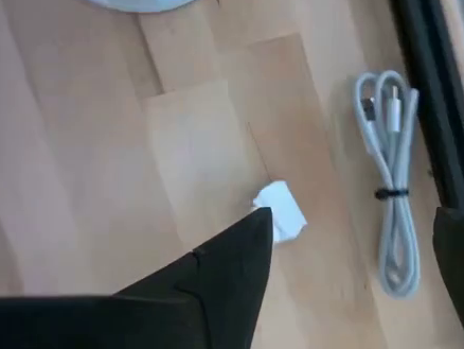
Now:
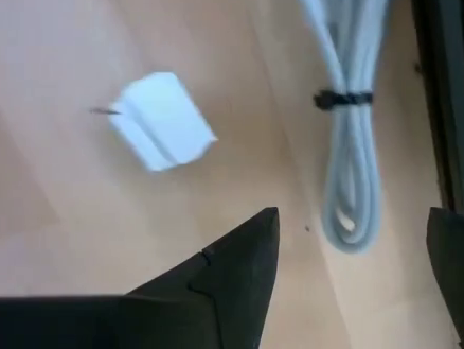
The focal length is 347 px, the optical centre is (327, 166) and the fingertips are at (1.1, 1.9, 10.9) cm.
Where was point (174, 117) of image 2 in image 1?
[284, 207]
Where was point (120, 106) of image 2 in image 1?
[256, 202]
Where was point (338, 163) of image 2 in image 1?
[389, 236]
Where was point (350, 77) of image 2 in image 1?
[396, 181]
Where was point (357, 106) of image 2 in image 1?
[401, 197]
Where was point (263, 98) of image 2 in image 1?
[338, 196]
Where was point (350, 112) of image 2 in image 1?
[397, 201]
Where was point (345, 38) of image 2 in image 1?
[392, 159]
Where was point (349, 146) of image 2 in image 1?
[397, 224]
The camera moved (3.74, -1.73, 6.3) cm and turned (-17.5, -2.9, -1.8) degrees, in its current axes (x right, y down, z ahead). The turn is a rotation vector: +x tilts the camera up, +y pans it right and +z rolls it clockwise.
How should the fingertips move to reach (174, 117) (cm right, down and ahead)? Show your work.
In image 1: (284, 207)
Lens distortion: small
With the camera's turn undone = (284, 207) rotated by (17.5, 2.9, 1.8) degrees = (302, 99)
Parallax in x = 302 − 174 = 128 px
Pixels from centre = 302 − 327 = -25 px
Depth = (focal length × move right − pixels from centre × move ahead) / parallax = (347 × 3.74 − (-25) × 6.3) / 128 = (1297.78 − (-157.5)) / 128 = 1455.28 / 128 = 11.4 cm
Right of the camera = (x − centre x) × depth / focal length = (174 − 327) × 11.4 / 347 = -5.0 cm
Down from the camera = (y − centre y) × depth / focal length = (117 − 166) × 11.4 / 347 = -1.6 cm
From the fingertips = (right, down, depth) − fingertips = (-5.0, -1.6, 11.4) − (1.1, 1.9, 10.9) = (-6.1, -3.5, 0.5) cm
Is that point where the fingertips would close? no
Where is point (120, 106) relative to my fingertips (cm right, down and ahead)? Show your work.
In image 1: (256, 202)
Lens distortion: small
With the camera's turn undone = (256, 202) rotated by (17.5, 2.9, 1.8) degrees = (274, 93)
Parallax in x = 274 − 120 = 154 px
Pixels from centre = 274 − 327 = -53 px
Depth = (focal length × move right − pixels from centre × move ahead) / parallax = (347 × 3.74 − (-53) × 6.3) / 154 = (1297.78 − (-333.9)) / 154 = 1631.68 / 154 = 10.6 cm
Right of the camera = (x − centre x) × depth / focal length = (120 − 327) × 10.6 / 347 = -6.3 cm
Down from the camera = (y − centre y) × depth / focal length = (106 − 166) × 10.6 / 347 = -1.8 cm
From the fingertips = (right, down, depth) − fingertips = (-6.3, -1.8, 10.6) − (1.1, 1.9, 10.9) = (-7.4, -3.7, -0.3) cm
Is that point where the fingertips would close? no
